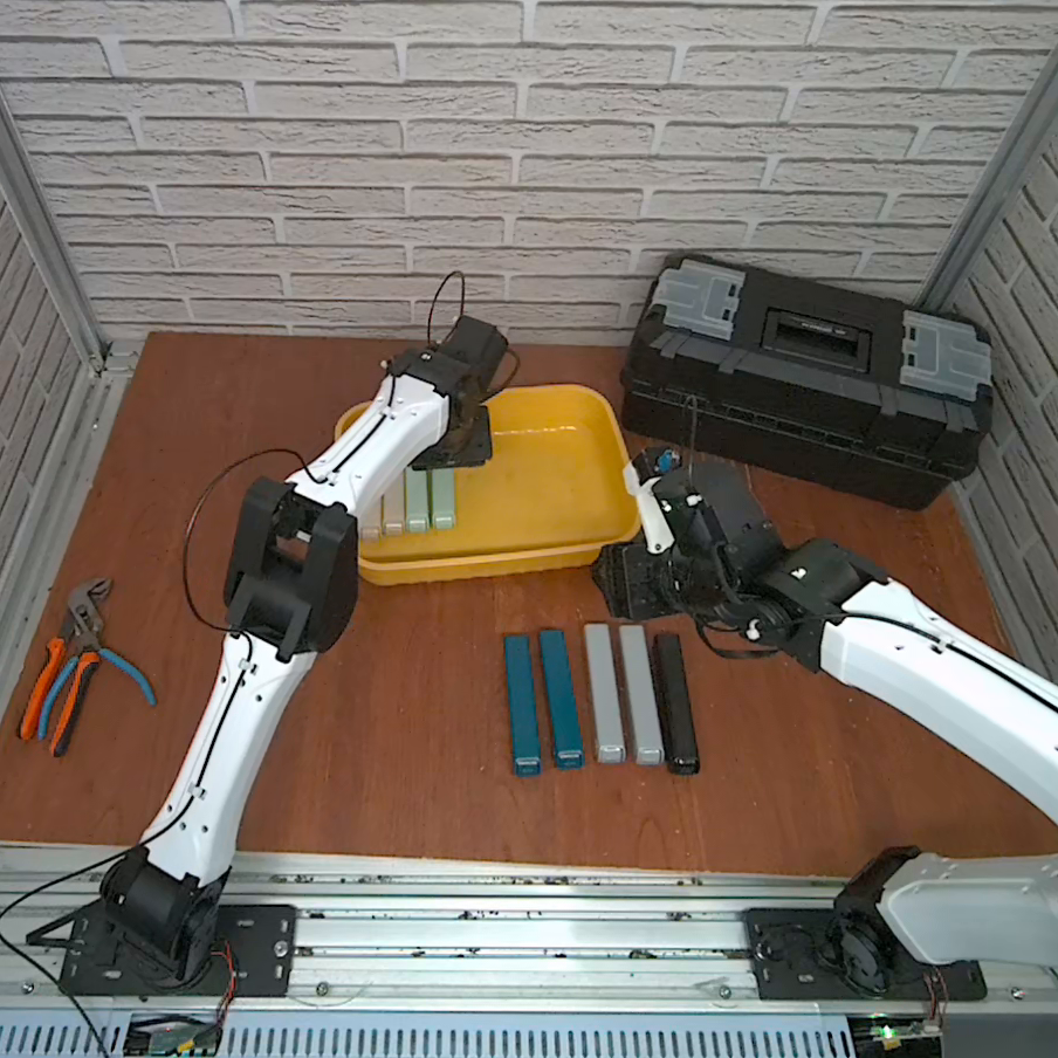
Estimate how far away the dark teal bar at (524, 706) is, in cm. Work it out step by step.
True size: about 14.7 cm
Endpoints: (519, 633), (528, 778)
Size in pixels = sqrt((528 - 519)^2 + (778 - 633)^2) = 145 px
Focal length: about 850 px
Depth = focal length * true size / size in pixels = 850 * 14.7 / 145 = 86.2 cm
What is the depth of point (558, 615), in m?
0.969
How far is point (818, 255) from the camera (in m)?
1.149
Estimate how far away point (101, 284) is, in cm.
117.9
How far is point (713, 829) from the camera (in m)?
0.832
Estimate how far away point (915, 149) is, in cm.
102.6
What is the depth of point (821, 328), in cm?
102.0
